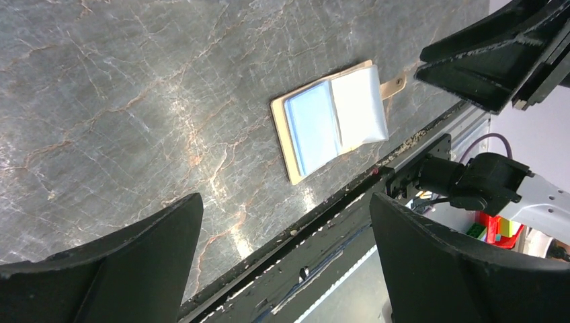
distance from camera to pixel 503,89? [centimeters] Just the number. 24.7
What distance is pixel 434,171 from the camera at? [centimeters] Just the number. 49.1
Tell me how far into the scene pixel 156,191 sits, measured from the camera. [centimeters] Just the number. 25.4
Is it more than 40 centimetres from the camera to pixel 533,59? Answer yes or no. No
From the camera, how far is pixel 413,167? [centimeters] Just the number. 50.2
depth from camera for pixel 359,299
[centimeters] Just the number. 51.2
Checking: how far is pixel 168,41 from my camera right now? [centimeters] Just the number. 23.1
